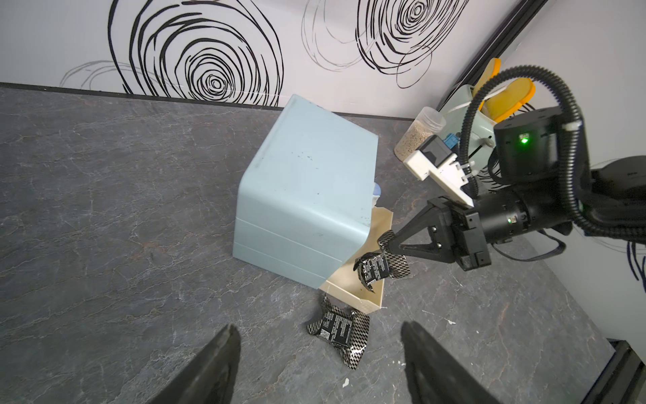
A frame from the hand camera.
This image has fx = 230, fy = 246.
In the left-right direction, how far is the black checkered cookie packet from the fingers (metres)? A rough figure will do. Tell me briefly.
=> Approximately 0.07 metres right.
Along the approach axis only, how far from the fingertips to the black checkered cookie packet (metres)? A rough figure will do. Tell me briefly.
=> Roughly 0.17 metres.
